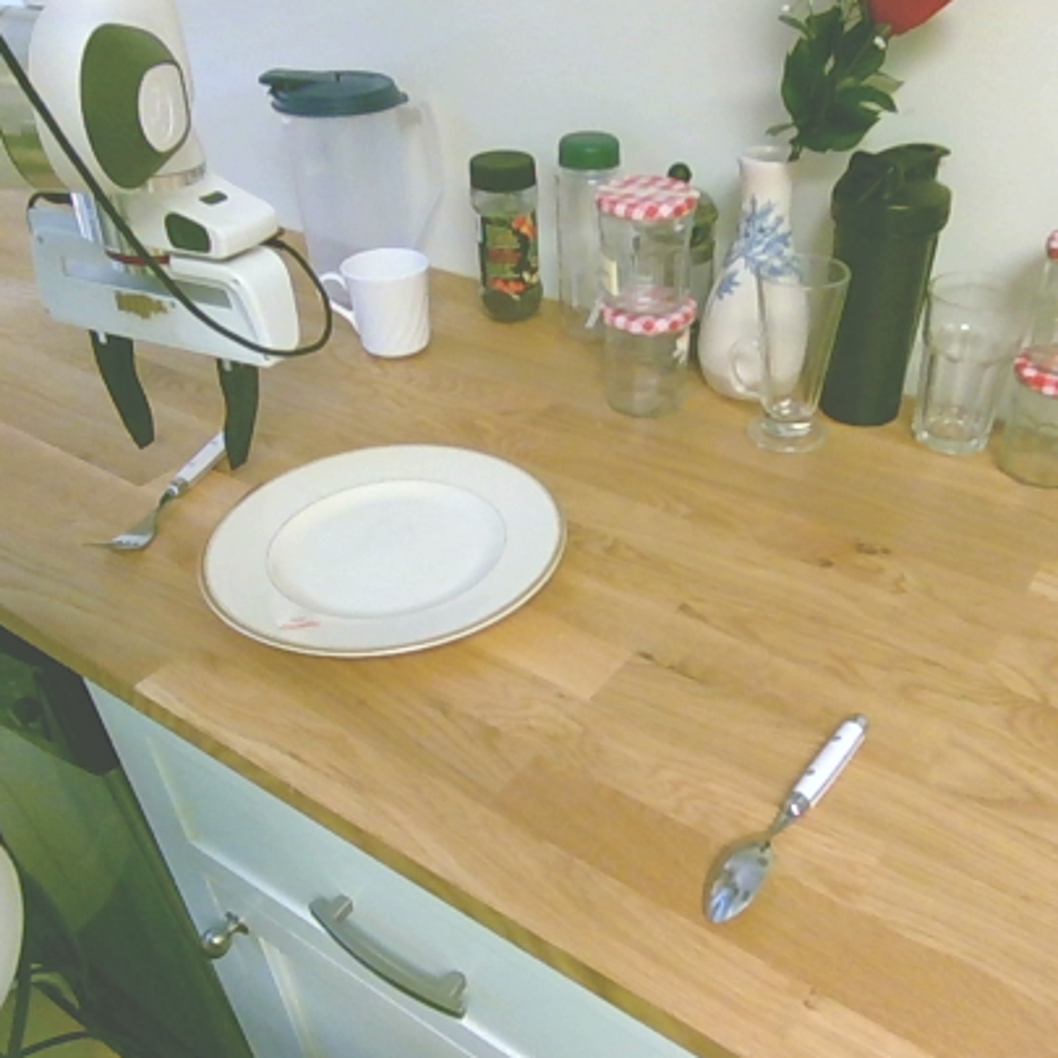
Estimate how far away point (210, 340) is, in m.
0.73
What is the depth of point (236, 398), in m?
0.76
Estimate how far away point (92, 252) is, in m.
0.72
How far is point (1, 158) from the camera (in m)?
0.57
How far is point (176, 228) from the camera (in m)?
0.67
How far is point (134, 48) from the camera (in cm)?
56.8
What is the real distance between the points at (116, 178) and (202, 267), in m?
0.10
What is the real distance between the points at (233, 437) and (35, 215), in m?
0.20
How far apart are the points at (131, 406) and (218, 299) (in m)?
0.14
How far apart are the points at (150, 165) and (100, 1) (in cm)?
8.8
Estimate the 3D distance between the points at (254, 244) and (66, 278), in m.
0.16
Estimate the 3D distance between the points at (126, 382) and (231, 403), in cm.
9.3
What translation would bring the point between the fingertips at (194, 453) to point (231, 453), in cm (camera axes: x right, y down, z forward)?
3.9, 0.4, -2.8
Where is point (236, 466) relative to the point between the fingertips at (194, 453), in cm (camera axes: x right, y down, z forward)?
4.1, 1.3, -2.2
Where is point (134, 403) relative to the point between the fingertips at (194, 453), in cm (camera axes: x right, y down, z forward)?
-3.9, -3.6, -1.9
